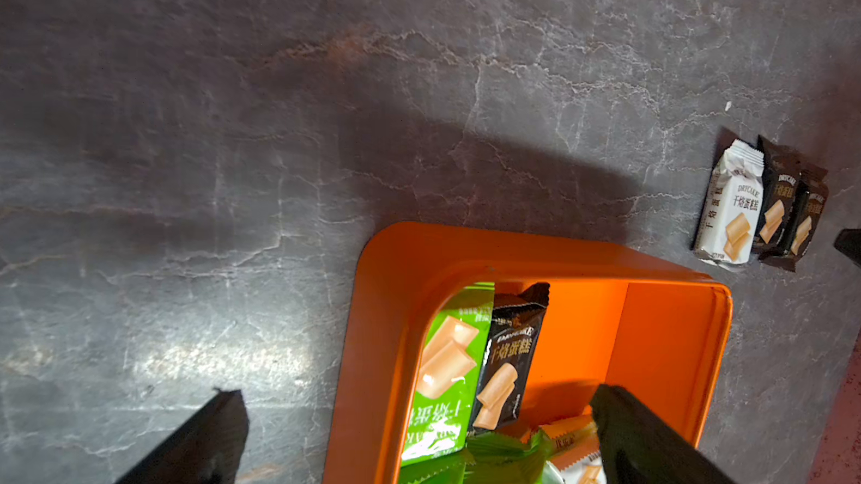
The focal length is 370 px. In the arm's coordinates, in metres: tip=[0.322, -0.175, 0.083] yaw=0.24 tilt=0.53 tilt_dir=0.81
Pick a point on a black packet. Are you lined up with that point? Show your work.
Black packet: at (782, 170)
Spot straight below the gripper: (386, 355)
Gap right in the image ≈ 0.339 m
Gap up in the image ≈ 0.033 m
Image right, in the arm's axes = (cos(yaw), sin(yaw)) = (cos(0.24), sin(0.24)) = (0.971, 0.238)
Image up, in the arm's axes = (-sin(yaw), cos(yaw)) = (-0.238, 0.971)
Move = gap right · image right + gap up · image up = 0.339 · (0.971, 0.238) + 0.033 · (-0.238, 0.971) = (0.321, 0.113) m
Goal = tip + move = (0.322, -0.175) + (0.321, 0.113) = (0.643, -0.062) m
Distance to move = √(0.321² + 0.113²) = 0.340 m
Lined up (within 0.02 m)? 0.340 ≥ 0.02, so no
